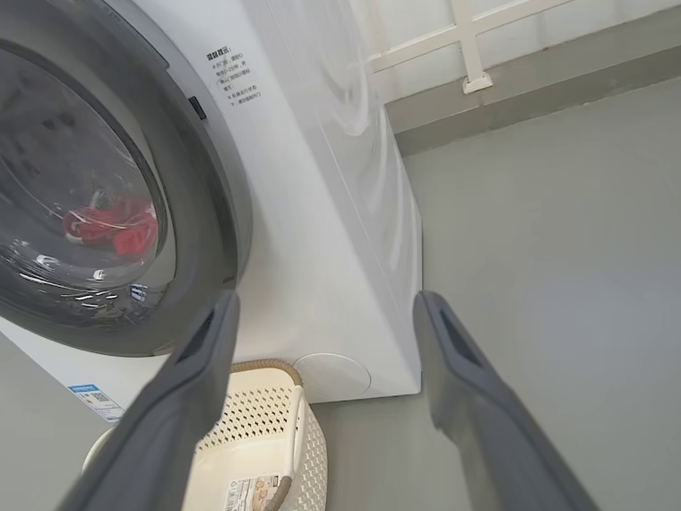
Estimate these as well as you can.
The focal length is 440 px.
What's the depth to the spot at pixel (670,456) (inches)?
16.7 in
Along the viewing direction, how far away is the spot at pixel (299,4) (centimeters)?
39.6 cm
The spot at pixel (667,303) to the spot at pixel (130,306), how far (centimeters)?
63.5 cm
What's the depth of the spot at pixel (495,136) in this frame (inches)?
39.3 in
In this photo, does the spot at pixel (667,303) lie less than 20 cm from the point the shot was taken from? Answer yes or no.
no
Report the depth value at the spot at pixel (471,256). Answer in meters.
0.732 m
